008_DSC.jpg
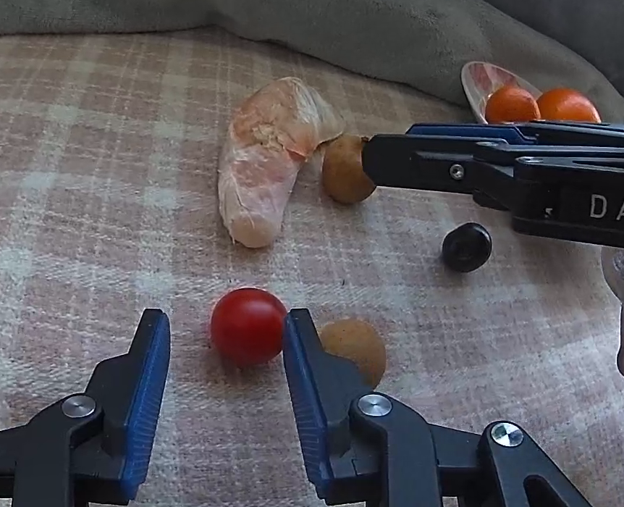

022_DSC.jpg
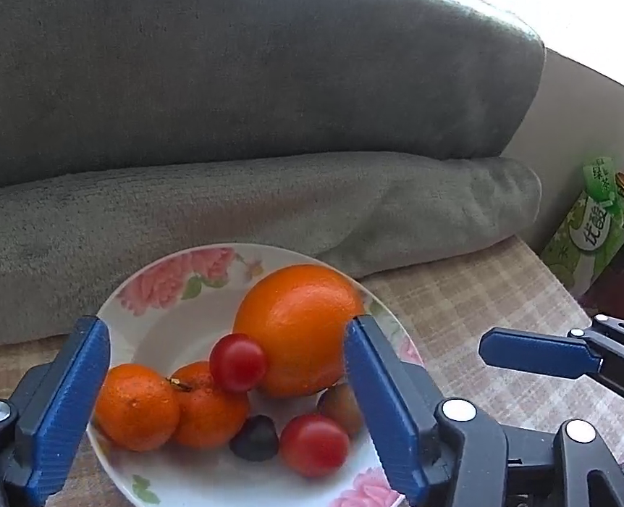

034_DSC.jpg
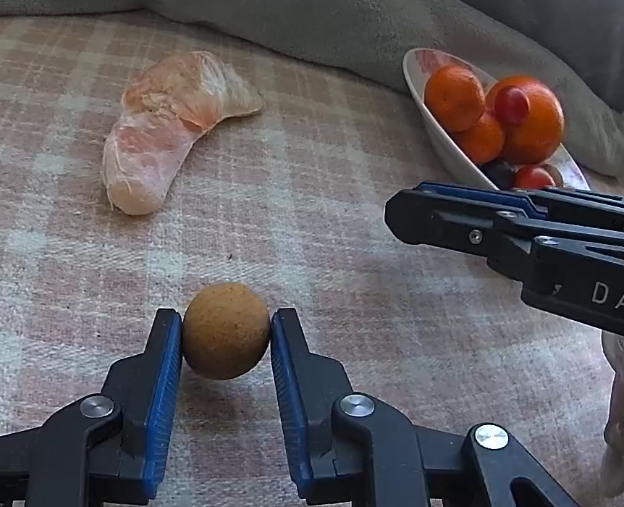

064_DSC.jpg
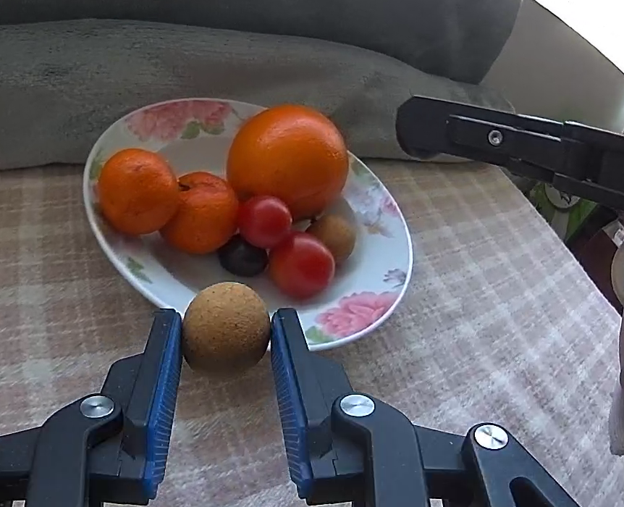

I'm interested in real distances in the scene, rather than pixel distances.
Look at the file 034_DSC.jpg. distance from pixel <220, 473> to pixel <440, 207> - 115 mm
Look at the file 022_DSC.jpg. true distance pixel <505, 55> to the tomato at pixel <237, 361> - 316 mm
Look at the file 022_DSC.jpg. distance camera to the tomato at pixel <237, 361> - 179 mm
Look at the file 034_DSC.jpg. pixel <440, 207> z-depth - 159 mm
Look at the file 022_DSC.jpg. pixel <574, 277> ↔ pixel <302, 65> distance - 668 mm
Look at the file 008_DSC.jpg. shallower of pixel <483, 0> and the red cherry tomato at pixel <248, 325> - The red cherry tomato at pixel <248, 325>
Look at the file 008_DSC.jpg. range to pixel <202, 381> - 131 mm
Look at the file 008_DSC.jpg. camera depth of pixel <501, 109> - 237 mm
